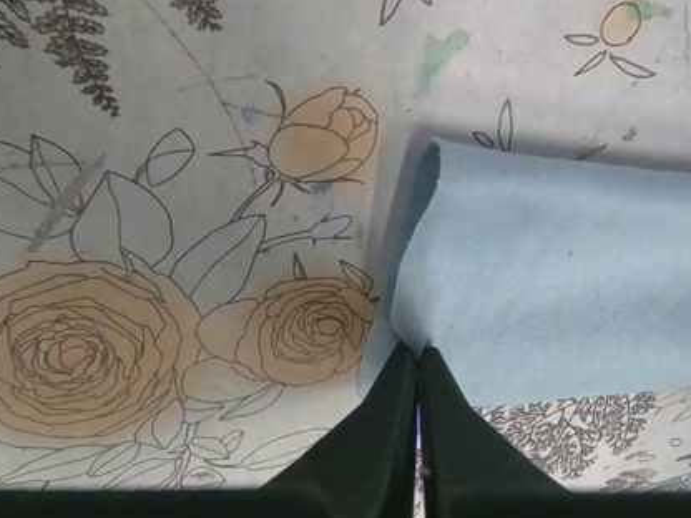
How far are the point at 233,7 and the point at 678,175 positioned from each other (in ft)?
0.318

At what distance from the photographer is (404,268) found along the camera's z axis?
0.136m

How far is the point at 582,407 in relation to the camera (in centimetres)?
17.9

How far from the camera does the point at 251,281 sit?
5.17 inches

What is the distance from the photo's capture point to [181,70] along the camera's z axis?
10.9cm

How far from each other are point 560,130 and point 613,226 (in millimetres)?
25

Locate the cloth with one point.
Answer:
(638,263)

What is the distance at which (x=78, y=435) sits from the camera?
0.138m

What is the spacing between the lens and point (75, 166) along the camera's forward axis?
112 mm

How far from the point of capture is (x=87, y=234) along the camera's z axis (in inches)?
4.66

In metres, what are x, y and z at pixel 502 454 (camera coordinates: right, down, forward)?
(0.020, 0.025, 0.088)

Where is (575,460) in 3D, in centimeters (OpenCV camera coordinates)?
(6.3, 5.6, 18.9)

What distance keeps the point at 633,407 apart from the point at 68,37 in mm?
159

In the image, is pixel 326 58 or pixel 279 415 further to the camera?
pixel 279 415

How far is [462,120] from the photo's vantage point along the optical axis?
0.126m

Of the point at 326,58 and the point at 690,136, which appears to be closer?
the point at 326,58

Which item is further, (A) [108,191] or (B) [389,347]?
(B) [389,347]

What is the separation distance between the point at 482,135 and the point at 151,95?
2.24 inches
